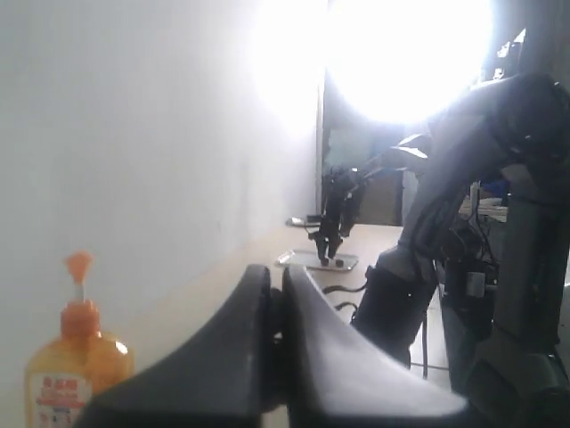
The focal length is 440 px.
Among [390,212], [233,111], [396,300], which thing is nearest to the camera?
[396,300]

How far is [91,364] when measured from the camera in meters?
0.412

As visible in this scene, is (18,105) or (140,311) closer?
(18,105)

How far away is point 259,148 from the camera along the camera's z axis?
5.343 ft

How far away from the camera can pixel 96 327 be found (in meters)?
0.437

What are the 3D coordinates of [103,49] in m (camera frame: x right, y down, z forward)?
(-0.343, -0.276, 0.845)

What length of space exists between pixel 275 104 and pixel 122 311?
41.70 inches

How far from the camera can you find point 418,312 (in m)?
0.401

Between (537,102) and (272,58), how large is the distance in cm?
143.8

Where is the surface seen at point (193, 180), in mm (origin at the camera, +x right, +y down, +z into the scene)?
(-244, -37, 1194)

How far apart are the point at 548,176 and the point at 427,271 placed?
0.127 meters

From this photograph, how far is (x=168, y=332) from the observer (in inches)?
36.69

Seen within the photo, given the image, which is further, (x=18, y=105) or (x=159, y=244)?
(x=159, y=244)

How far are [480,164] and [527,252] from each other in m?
0.096

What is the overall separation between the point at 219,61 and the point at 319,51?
3.777ft

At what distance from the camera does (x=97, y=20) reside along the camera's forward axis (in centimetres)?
82.4

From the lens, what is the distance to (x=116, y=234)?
915 mm

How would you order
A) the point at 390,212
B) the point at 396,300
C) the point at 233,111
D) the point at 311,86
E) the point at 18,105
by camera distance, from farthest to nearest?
the point at 390,212 → the point at 311,86 → the point at 233,111 → the point at 18,105 → the point at 396,300

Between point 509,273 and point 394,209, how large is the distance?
8.989 ft

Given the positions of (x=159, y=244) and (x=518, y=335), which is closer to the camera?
(x=518, y=335)

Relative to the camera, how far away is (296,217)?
207.0 cm

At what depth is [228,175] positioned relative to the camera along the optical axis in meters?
1.394

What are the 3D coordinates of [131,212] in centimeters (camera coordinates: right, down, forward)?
(-33.0, 4.0, 95.6)
